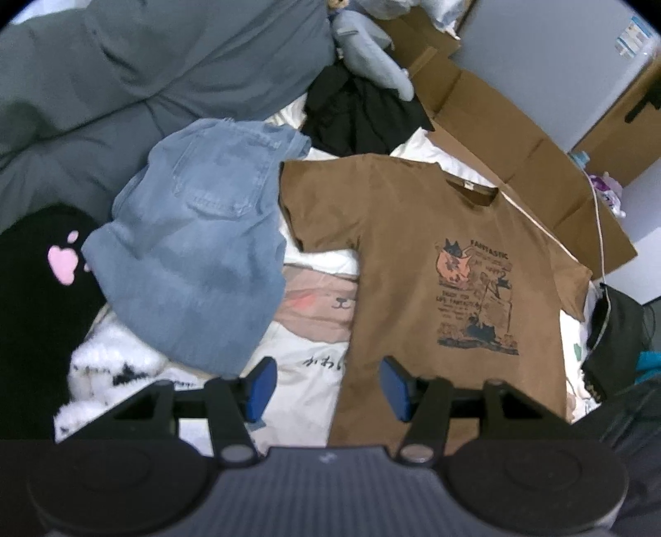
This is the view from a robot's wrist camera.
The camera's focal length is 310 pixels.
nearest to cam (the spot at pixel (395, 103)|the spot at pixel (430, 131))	spot at pixel (395, 103)
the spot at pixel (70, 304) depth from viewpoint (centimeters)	28
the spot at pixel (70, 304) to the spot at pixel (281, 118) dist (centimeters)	56
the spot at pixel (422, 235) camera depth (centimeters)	57
